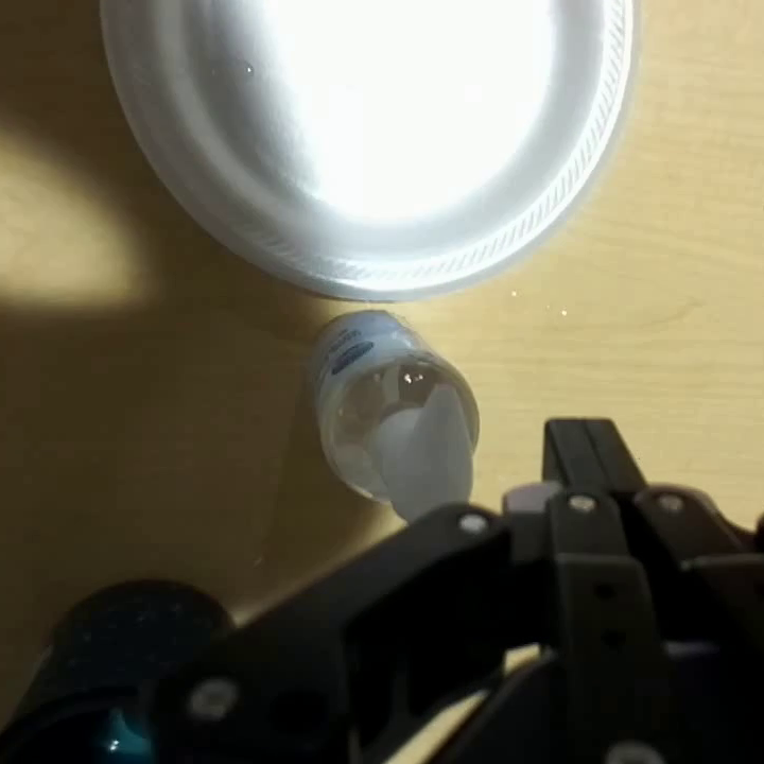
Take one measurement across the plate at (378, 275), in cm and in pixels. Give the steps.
True span ~ 20.2 cm
Edges: (142, 151), (608, 151)
Span in the image = 608 - 142 = 466 px
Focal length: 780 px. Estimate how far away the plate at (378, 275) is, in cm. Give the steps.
Distance = focal length * true span / span in the image = 780 * 20.2 / 466 = 33.8 cm
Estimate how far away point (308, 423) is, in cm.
37.1
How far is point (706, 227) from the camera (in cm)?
39.4
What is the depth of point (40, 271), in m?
0.33
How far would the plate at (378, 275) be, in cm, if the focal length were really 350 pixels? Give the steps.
Distance = focal length * true span / span in the image = 350 * 20.2 / 466 = 15.2 cm
